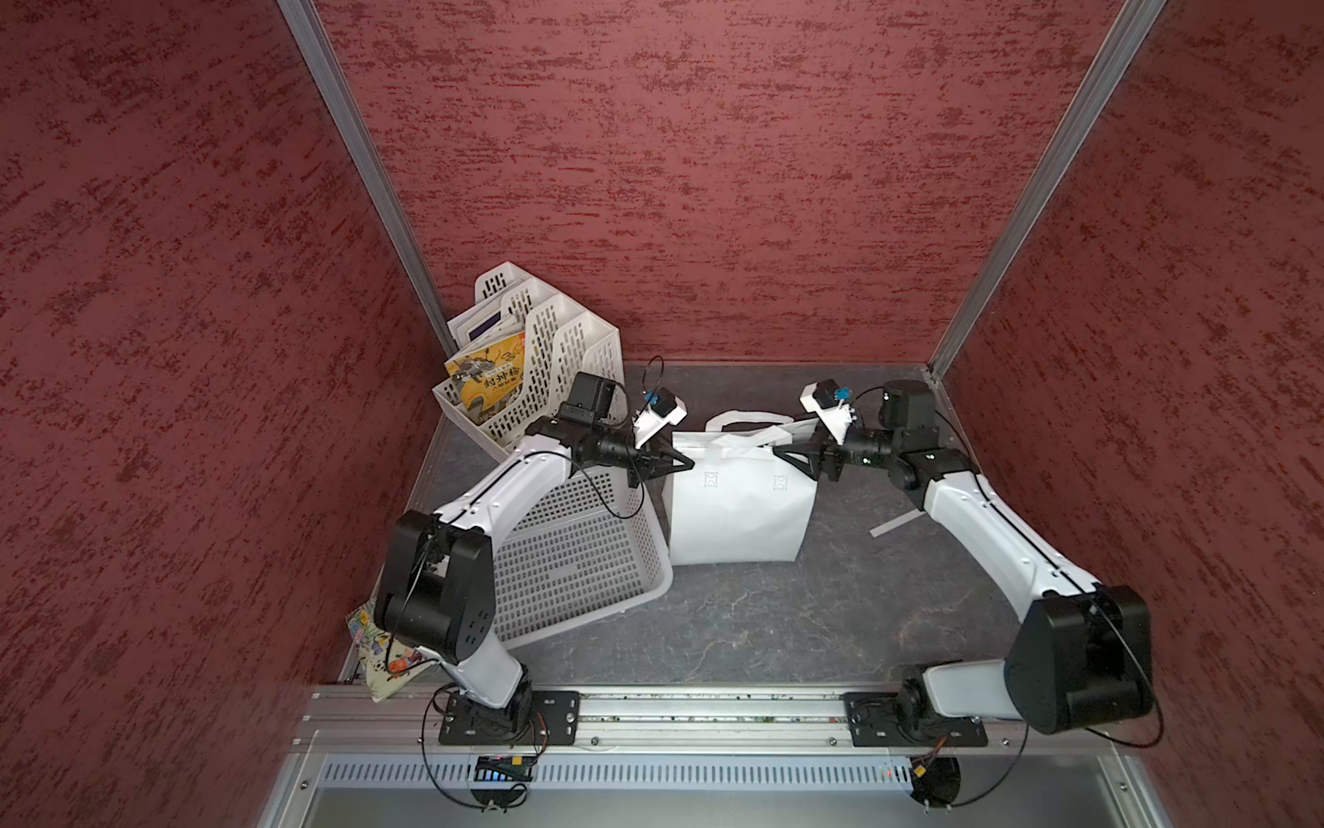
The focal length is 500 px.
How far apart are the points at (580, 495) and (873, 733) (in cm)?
60.4
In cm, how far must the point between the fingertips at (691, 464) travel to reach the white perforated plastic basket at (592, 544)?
27.7
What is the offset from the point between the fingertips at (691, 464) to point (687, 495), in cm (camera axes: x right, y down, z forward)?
-0.6, 5.0, 1.1
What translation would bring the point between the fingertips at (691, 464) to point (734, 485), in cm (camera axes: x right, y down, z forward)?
6.8, 3.4, 0.8
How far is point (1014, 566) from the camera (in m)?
0.48
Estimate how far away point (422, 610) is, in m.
0.46
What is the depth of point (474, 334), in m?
0.95
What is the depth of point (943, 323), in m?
1.17
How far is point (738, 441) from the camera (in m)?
0.71
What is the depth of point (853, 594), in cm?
87.9
